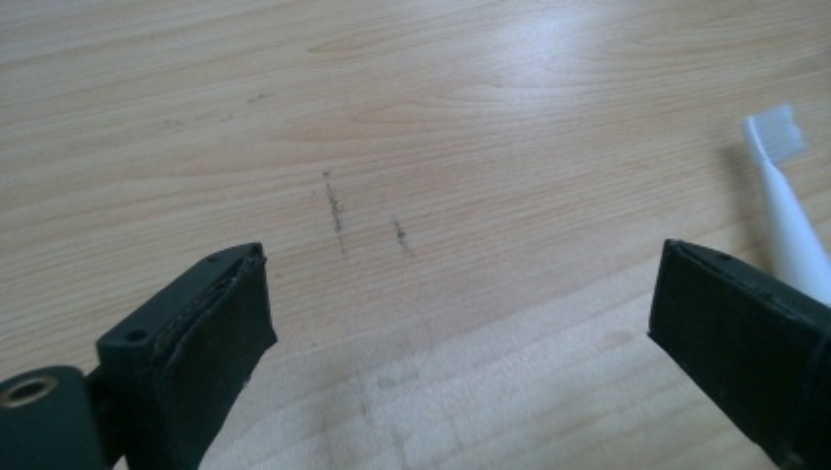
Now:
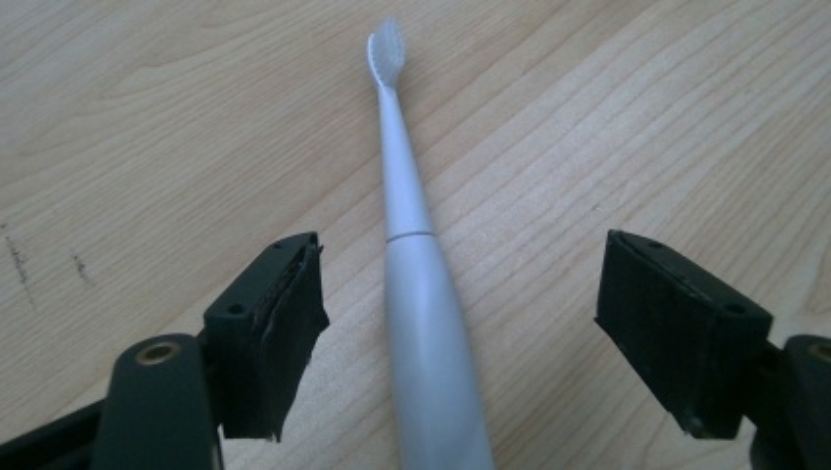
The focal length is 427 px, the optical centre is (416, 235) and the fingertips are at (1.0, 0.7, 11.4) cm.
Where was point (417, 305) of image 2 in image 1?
out of view
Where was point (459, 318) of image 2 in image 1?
out of view
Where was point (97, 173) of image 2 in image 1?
[428, 155]
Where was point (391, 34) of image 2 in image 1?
[785, 119]
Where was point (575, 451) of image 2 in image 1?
out of view
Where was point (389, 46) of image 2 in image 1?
[783, 129]
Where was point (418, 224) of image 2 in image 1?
out of view
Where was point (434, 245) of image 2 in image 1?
out of view
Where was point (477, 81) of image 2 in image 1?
out of view
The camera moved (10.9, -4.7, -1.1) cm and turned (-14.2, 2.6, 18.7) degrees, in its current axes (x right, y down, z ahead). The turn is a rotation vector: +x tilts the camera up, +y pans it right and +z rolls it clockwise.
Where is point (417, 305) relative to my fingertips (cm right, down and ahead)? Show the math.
In image 1: out of view, so can't triangulate
Depth: about 12.2 cm
Right of the camera = (x - centre x) * depth / focal length = (417 - 416) * 12.2 / 427 = 0.0 cm
Down from the camera = (y - centre y) * depth / focal length = (305 - 235) * 12.2 / 427 = 2.0 cm
From the fingertips = (right, down, depth) - fingertips = (0.0, 2.0, 12.2) - (1.0, 0.7, 11.4) = (-1.0, 1.3, 0.8) cm
Between the fingers? maybe
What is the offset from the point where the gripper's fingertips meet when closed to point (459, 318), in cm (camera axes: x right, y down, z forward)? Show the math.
In image 1: out of view, so can't triangulate
Depth: about 12.4 cm
Right of the camera = (x - centre x) * depth / focal length = (459 - 416) * 12.4 / 427 = 1.2 cm
Down from the camera = (y - centre y) * depth / focal length = (318 - 235) * 12.4 / 427 = 2.4 cm
From the fingertips = (right, down, depth) - fingertips = (1.2, 2.4, 12.4) - (1.0, 0.7, 11.4) = (0.2, 1.7, 1.0) cm
Between the fingers? no
